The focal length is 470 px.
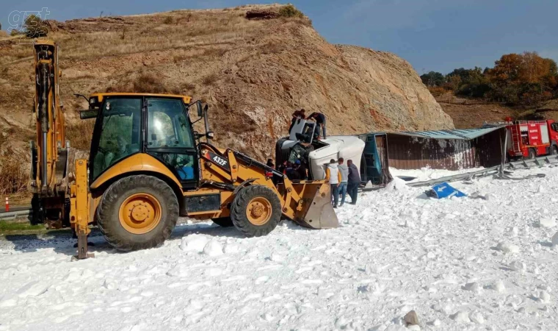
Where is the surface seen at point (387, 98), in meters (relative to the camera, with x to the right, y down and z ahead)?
(6.52, -4.00, 28.22)

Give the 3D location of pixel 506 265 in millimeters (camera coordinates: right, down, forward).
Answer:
(2690, 1186, 5551)

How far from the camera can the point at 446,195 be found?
1199cm

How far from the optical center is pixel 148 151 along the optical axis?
7.39 m

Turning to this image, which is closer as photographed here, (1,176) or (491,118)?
(1,176)

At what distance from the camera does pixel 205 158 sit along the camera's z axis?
27.1ft

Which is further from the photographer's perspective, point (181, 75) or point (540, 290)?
point (181, 75)

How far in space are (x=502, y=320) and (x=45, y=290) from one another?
4690 millimetres

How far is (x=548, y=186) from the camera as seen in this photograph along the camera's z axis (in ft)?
43.8

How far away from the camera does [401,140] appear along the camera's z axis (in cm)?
1802

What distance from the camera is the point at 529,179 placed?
15.3 meters

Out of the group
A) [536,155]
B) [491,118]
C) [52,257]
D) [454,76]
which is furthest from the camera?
[454,76]

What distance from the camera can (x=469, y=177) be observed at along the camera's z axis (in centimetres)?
1540

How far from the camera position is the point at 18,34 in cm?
3247

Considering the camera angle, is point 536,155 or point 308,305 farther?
point 536,155

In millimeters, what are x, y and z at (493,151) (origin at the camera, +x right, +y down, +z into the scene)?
(9678, -614, 21203)

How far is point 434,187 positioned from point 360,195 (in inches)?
92.4

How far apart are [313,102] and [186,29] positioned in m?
13.1

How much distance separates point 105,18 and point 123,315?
35866 millimetres

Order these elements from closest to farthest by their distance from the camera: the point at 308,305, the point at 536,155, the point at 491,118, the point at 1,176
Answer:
the point at 308,305
the point at 1,176
the point at 536,155
the point at 491,118

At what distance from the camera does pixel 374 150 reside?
16.0 meters

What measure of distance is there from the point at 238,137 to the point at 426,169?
26.8ft

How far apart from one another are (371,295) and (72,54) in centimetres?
2690
